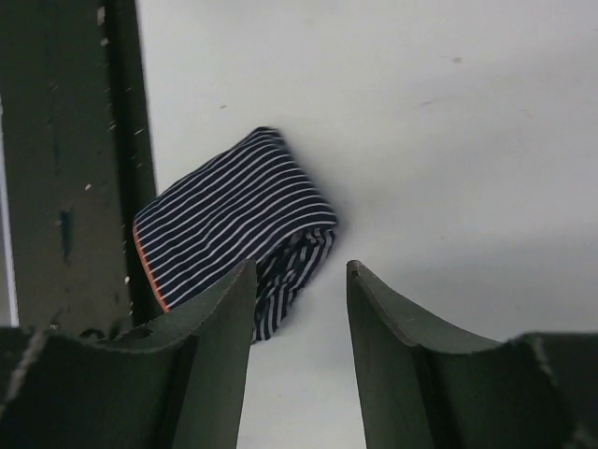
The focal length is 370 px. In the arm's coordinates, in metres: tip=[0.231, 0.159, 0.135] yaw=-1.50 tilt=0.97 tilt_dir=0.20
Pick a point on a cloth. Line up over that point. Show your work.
Cloth: at (249, 205)
Going straight down, the gripper lands at: (335, 260)
Error right in the picture: about -0.054 m
Error up in the picture: about 0.039 m
Picture right, in the arm's axes = (cos(yaw), sin(yaw)) = (cos(-1.50), sin(-1.50)) = (0.071, -0.997)
Picture up, in the arm's axes = (-sin(yaw), cos(yaw)) = (0.997, 0.071)
Move = error right * picture right + error up * picture up = -0.054 * (0.071, -0.997) + 0.039 * (0.997, 0.071) = (0.035, 0.057) m
Target = tip + move = (0.231, 0.159) + (0.035, 0.057) = (0.266, 0.216) m
Length of the move = sqrt(0.035^2 + 0.057^2) = 0.067 m
Lined up before the move (within 0.02 m)? 0.067 >= 0.02, so no
